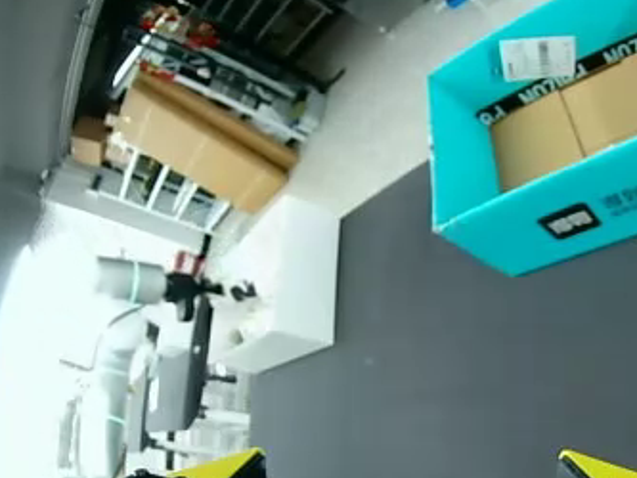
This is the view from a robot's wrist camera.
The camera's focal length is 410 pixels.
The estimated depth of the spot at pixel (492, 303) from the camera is 499 millimeters.
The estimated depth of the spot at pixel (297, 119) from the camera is 3655 millimeters.
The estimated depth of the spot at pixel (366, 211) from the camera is 859 millimeters.
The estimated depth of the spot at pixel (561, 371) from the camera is 376 millimeters.
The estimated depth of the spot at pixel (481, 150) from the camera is 558 millimeters.
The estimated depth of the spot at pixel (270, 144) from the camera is 3691 millimeters.
